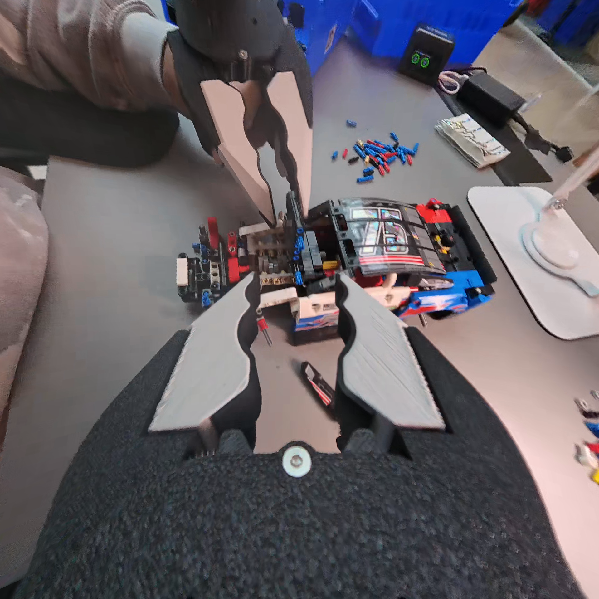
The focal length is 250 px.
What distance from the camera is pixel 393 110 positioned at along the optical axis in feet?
1.355

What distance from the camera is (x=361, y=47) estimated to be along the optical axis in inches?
19.05

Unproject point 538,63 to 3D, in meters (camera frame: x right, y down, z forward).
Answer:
(2.580, -2.553, 2.718)

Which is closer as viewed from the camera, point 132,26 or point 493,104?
point 132,26

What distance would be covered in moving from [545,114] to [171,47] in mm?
3338

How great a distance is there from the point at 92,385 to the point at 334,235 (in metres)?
0.215

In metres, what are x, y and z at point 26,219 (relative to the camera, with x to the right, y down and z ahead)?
(-0.222, -0.065, 0.205)

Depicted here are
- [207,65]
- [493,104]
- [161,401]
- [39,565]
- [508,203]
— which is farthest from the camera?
[493,104]

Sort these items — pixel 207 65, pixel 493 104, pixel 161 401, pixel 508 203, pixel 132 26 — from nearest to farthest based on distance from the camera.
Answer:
pixel 161 401
pixel 207 65
pixel 132 26
pixel 508 203
pixel 493 104

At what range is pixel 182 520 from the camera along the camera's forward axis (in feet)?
0.143

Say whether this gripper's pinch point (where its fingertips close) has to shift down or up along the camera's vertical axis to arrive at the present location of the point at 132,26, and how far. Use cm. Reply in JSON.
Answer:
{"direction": "up", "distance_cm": 21.3}

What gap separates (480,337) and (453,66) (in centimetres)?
61.4

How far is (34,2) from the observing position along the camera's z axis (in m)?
0.210

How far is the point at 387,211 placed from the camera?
21.1 centimetres

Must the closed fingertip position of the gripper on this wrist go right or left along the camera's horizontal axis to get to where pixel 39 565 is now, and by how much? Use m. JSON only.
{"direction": "left", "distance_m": 0.043}

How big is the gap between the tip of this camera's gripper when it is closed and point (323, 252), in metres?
0.070

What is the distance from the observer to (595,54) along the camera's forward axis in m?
3.077

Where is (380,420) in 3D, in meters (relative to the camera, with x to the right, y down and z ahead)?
(0.021, 0.031, 0.064)

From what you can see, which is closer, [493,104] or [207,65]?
[207,65]

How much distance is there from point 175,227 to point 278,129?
0.436ft

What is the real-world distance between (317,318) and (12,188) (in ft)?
0.941

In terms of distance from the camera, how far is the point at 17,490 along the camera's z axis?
0.152 m

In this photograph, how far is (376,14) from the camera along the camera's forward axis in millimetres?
433

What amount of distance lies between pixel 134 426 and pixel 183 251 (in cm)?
20.5

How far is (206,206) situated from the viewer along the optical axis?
0.265 metres

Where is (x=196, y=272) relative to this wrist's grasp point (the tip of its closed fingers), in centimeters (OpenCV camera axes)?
(-8.6, -0.8, 5.6)
